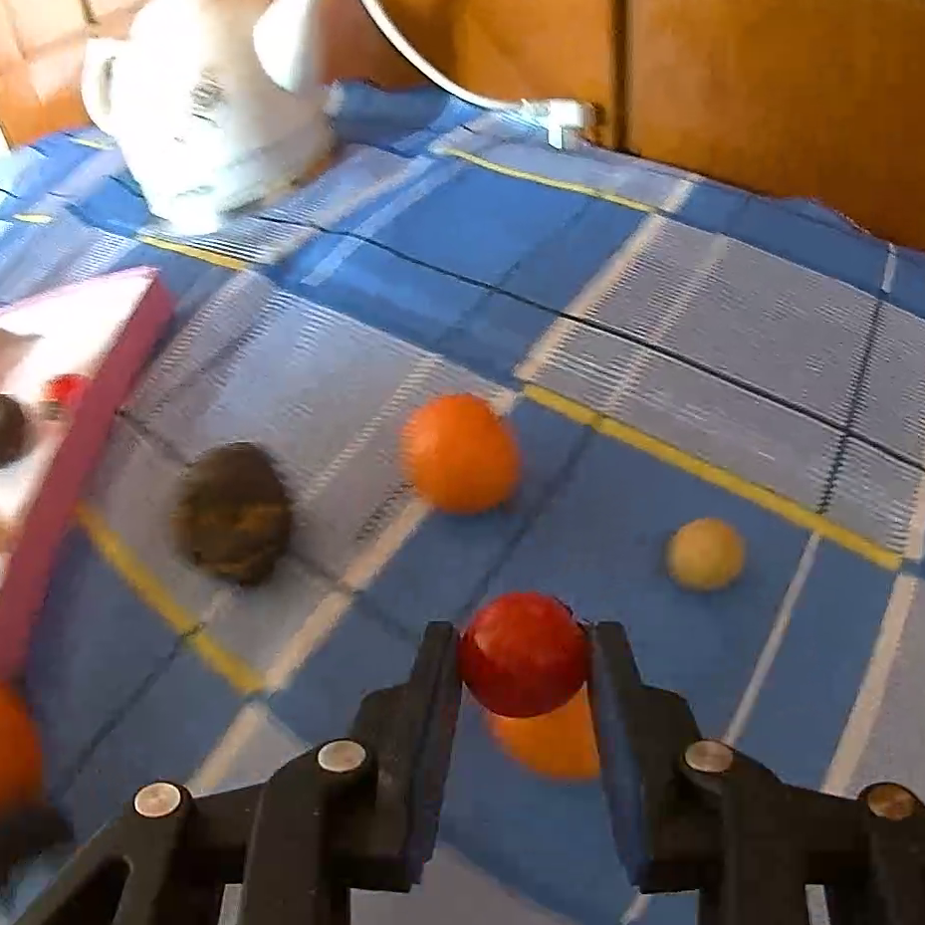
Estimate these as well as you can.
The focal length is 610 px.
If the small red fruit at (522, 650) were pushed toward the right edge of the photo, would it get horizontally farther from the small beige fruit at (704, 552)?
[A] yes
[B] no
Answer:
[B]
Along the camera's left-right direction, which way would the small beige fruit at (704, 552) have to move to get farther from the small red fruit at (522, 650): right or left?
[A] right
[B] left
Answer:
[A]
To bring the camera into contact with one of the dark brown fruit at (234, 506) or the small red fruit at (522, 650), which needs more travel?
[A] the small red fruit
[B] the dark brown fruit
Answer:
[B]
